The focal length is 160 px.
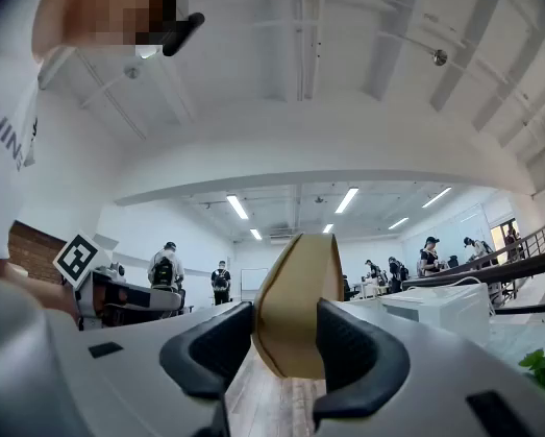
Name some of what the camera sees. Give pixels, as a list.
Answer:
- food container [295,310]

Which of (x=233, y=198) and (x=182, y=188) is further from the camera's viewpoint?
(x=233, y=198)

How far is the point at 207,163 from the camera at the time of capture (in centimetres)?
159.8

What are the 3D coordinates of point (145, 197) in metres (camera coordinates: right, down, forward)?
(-1.568, -0.264, 1.680)

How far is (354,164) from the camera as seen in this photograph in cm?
141.9

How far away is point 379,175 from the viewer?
1.455m

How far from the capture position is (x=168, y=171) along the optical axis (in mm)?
1635

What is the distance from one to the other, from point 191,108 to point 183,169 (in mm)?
932

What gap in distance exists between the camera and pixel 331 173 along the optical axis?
146.4cm

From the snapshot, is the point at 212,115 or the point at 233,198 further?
the point at 233,198

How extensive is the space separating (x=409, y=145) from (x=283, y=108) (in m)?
1.651

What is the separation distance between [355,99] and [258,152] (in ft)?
5.582

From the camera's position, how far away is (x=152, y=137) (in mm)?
1925

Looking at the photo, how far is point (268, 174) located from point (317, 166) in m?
0.478

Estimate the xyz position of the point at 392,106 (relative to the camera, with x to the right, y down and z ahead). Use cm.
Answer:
(177.9, -173.5, 173.1)

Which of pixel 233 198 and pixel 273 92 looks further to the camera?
pixel 233 198

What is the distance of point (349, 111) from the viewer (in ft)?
5.606

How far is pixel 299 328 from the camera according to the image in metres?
0.084
